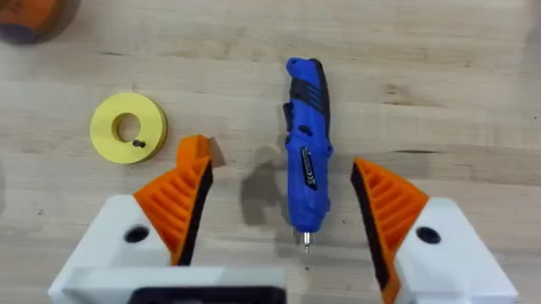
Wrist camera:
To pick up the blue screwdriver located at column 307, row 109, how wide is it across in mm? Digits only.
51
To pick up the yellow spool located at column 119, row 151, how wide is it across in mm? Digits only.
92
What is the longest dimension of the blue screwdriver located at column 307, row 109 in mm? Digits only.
202
